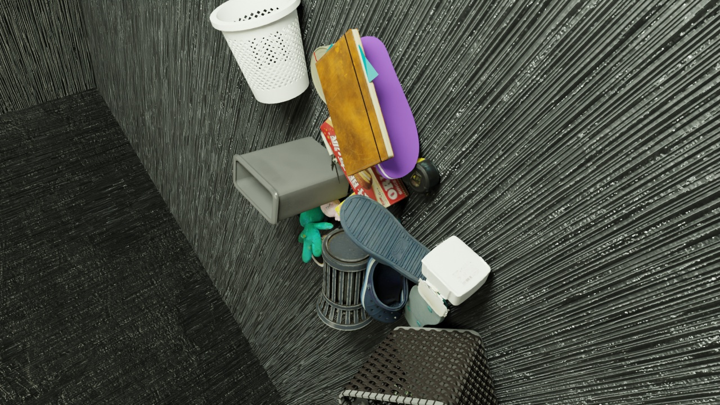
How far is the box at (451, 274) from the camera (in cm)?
103.2
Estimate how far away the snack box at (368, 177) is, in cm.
113.6
